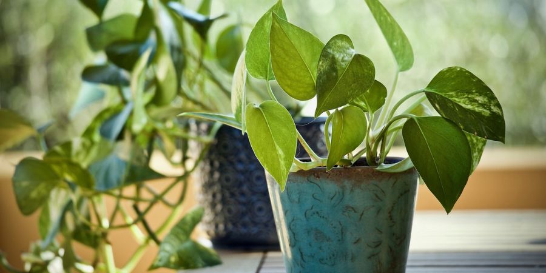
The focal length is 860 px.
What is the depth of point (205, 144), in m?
1.02
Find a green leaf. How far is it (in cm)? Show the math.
Location: (438, 156)
Endpoints: (423, 117), (457, 199)
Apparent size = √((457 − 423)² + (199 − 117)²) = 89 px
Real size ≈ 6.8 cm
Depth = focal length × real size ÷ apparent size = 860 × 6.8 ÷ 89 = 65.7 cm
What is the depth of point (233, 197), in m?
1.02
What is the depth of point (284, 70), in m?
0.66
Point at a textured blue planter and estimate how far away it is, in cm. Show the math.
Location: (242, 188)
Endpoints: (216, 246), (304, 117)
Apparent size = √((304 − 216)² + (246 − 117)²) = 156 px
Real size ≈ 18.6 cm
Depth = focal length × real size ÷ apparent size = 860 × 18.6 ÷ 156 = 102.5 cm
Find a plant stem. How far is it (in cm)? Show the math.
Location: (387, 102)
Endpoints: (376, 129), (398, 71)
Apparent size = √((398 − 376)² + (129 − 71)²) = 62 px
Real size ≈ 5.4 cm
Depth = focal length × real size ÷ apparent size = 860 × 5.4 ÷ 62 = 74.9 cm
